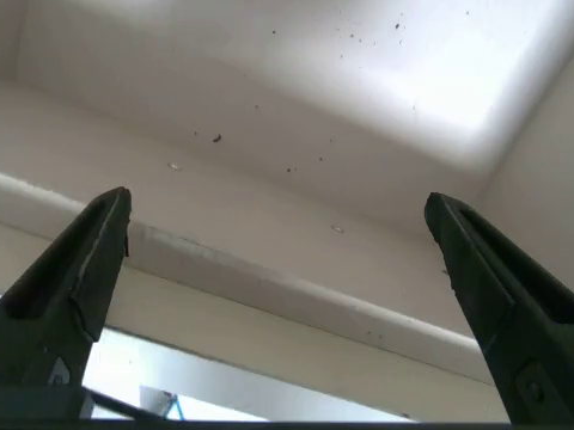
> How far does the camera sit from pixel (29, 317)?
About 7.9 centimeters.
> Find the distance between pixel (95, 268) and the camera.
About 10.0 centimeters.
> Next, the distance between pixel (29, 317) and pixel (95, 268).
About 2.2 centimeters.
